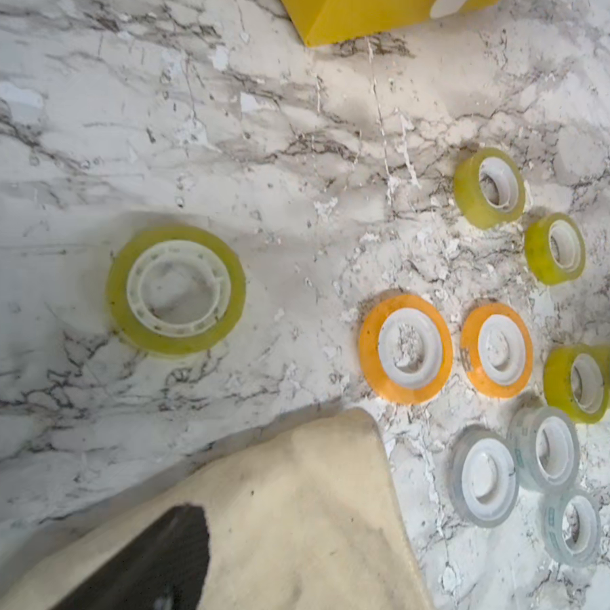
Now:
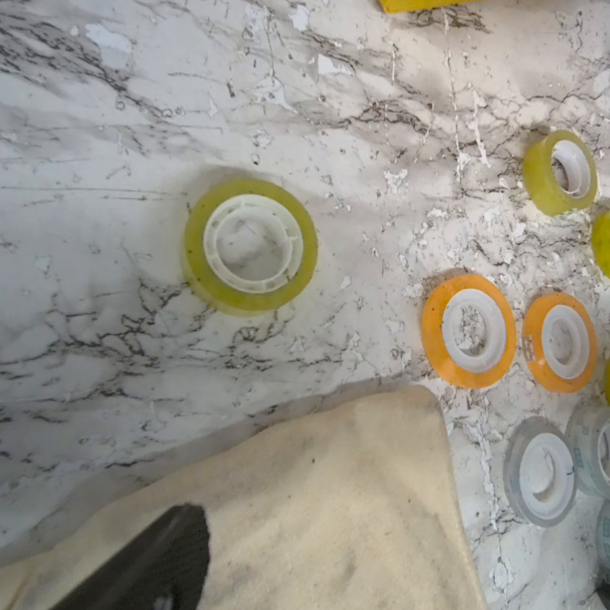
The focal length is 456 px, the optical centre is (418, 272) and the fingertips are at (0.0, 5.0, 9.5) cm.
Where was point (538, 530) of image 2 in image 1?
[484, 532]
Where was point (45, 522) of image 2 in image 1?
out of view
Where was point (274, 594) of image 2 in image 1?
out of view
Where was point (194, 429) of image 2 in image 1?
[130, 475]
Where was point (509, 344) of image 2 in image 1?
[446, 357]
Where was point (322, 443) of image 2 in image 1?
[261, 474]
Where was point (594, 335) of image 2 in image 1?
[530, 340]
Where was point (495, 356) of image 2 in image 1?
[433, 371]
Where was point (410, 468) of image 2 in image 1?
[351, 487]
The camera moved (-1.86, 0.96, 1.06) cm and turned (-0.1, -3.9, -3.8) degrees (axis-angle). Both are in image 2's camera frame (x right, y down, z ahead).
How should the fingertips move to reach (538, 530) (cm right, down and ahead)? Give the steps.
In image 1: (484, 532)
Lens distortion: small
With the camera's turn undone = (484, 532) rotated by (0.1, 3.9, 3.8) degrees = (498, 539)
Disparity in x = 498 - 538 = -40 px
Pixels from centre = 498 - 418 = 80 px
Depth = (focal length × move right - pixels from centre × move ahead) / disparity = (456 × (-1.86) - 80 × 1.06) / (-40) = (-848.16 - 84.8) / (-40) = -932.96 / (-40) = 23.3 cm
Right of the camera ≈ 6.1 cm
Down from the camera ≈ 12.4 cm
From the fingertips = (right, down, depth) - fingertips = (6.1, 12.4, 23.3) - (0.0, 5.0, 9.5) = (6.1, 7.4, 13.8) cm
If I closed now, would that point be between the fingertips? no
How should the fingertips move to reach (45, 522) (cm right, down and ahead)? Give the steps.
In image 1: out of view, so can't triangulate
Depth ≈ 14.0 cm
Right of the camera ≈ -11.5 cm
Down from the camera ≈ 7.2 cm
From the fingertips = (right, down, depth) - fingertips = (-11.5, 7.2, 14.0) - (0.0, 5.0, 9.5) = (-11.5, 2.2, 4.5) cm
If I closed now, would that point be between the fingertips? no
